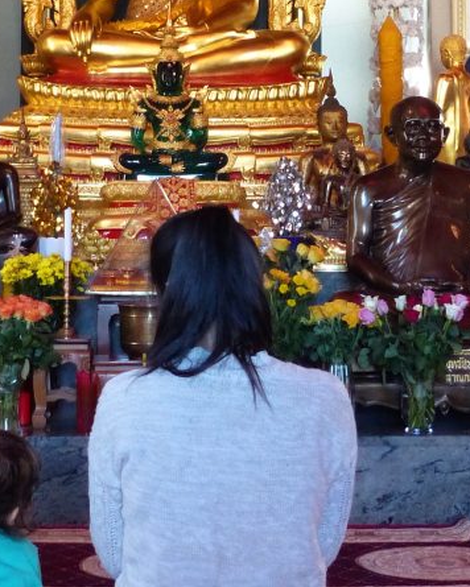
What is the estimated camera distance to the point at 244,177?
21.7 feet

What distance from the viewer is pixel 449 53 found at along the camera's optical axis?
6383 mm

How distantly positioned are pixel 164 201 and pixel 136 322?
85 cm

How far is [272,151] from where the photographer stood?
22.0 ft

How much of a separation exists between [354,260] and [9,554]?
8.97ft

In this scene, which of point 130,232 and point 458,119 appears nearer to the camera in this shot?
point 130,232

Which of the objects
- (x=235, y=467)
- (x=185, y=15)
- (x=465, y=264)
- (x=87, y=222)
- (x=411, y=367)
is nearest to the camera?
(x=235, y=467)

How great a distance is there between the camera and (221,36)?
6877 mm

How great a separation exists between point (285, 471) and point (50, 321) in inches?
98.3

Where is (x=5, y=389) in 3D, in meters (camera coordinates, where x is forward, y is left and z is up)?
(3.73, 0.72, -0.30)

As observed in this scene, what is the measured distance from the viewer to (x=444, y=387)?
4.02 m

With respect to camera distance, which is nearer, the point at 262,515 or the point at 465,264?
the point at 262,515

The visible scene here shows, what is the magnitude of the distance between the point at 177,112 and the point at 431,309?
2.04 metres

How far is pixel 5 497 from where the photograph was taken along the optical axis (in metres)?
1.88

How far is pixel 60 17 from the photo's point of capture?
768 centimetres

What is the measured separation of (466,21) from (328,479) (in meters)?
5.60

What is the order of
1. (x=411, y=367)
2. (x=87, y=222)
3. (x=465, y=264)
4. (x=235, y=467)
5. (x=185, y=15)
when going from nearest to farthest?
(x=235, y=467)
(x=411, y=367)
(x=465, y=264)
(x=87, y=222)
(x=185, y=15)

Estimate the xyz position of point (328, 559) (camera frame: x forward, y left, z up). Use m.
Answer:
(1.84, -0.14, -0.40)

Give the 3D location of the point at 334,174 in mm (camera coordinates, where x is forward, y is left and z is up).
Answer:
(5921, -496, 594)

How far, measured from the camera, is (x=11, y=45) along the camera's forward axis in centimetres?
790

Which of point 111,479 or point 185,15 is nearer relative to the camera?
point 111,479

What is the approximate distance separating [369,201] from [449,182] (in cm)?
32

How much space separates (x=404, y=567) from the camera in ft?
10.6
